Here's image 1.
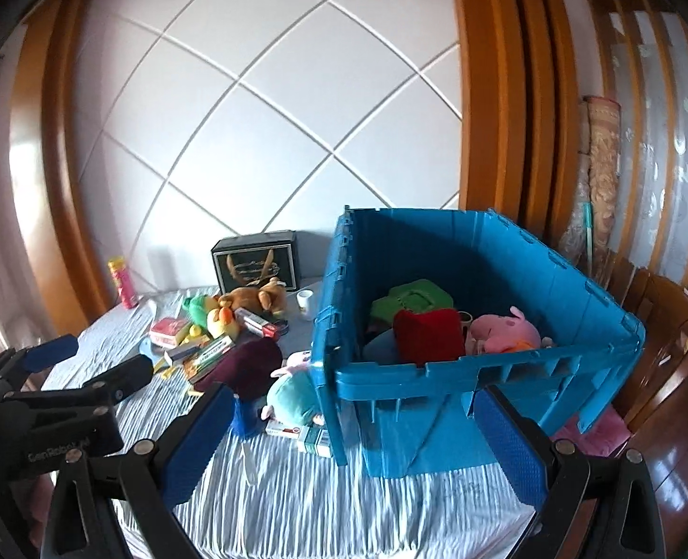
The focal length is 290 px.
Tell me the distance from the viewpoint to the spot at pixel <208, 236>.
roughly 98 cm
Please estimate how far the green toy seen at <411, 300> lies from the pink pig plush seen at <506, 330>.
roughly 29 cm
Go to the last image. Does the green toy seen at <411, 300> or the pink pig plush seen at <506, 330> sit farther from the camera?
the green toy
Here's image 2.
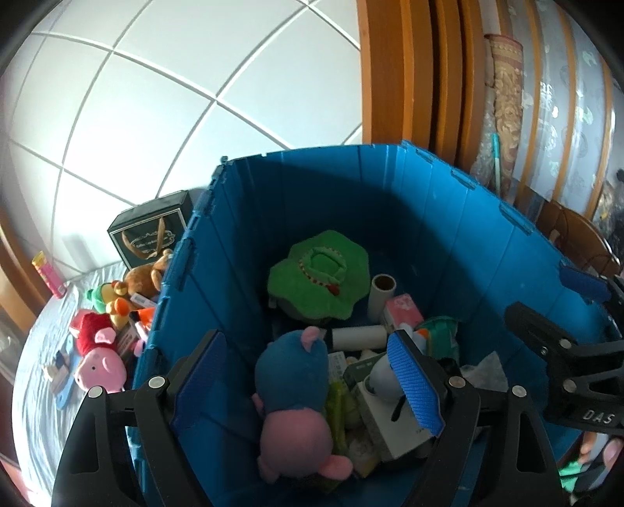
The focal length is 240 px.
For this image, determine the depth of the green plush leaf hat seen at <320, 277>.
roughly 44 cm
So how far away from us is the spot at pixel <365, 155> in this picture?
roughly 48 cm
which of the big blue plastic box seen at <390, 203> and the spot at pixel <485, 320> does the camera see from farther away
the big blue plastic box seen at <390, 203>
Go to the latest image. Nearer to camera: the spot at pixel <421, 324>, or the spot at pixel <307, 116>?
the spot at pixel <421, 324>
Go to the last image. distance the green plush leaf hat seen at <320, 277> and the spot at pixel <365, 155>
roughly 29 cm
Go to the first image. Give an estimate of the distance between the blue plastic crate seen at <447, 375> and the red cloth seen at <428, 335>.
roughly 16 cm
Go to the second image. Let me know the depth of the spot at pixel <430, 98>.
roughly 53 cm
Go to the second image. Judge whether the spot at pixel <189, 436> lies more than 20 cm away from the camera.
no
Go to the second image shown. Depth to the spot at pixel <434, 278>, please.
roughly 42 cm
